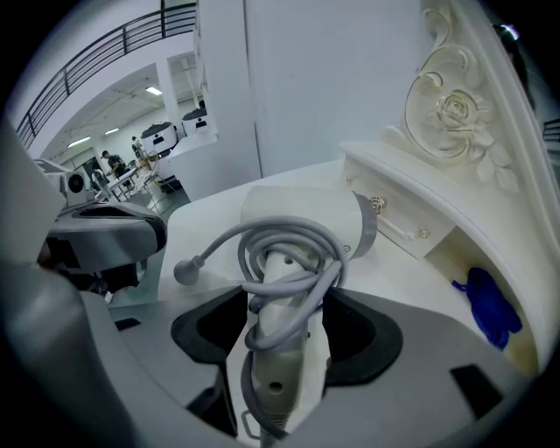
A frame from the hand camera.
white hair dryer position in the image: 297,220
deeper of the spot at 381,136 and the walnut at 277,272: Walnut not visible
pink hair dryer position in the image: Can't see any pink hair dryer
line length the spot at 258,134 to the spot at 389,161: 839 millimetres
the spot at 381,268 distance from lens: 128 millimetres
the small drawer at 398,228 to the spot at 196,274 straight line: 246 millimetres
